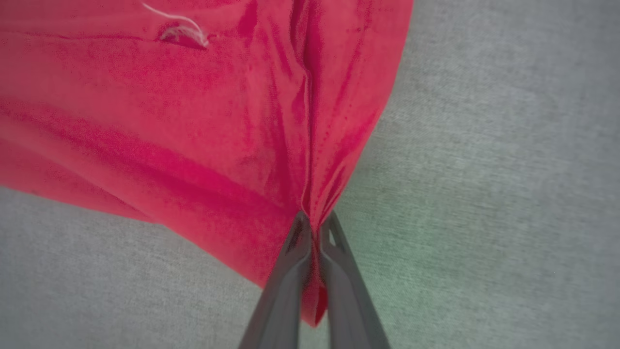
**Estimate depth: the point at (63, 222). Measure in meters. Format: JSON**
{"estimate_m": 0.131}

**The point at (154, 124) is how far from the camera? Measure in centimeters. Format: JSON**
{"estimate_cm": 11.3}

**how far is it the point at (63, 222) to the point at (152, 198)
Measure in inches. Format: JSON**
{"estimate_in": 2.8}

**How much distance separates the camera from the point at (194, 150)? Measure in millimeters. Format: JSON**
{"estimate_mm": 113}

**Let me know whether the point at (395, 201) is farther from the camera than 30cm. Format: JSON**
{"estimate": false}

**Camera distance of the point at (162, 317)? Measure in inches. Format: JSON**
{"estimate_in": 5.2}

